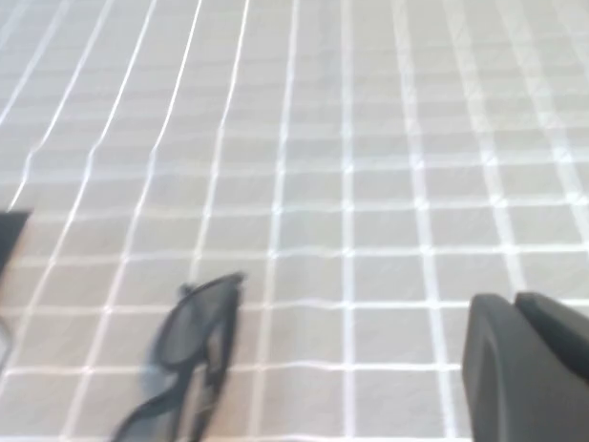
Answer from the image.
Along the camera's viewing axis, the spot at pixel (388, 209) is 39.3 centimetres out.
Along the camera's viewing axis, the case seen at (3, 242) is 33.9 centimetres out.
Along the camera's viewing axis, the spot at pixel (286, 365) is 31.5 centimetres out.
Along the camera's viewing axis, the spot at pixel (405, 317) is 33.3 centimetres out.
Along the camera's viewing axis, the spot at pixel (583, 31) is 52.6 centimetres out.
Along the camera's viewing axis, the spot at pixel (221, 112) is 48.4 centimetres out.
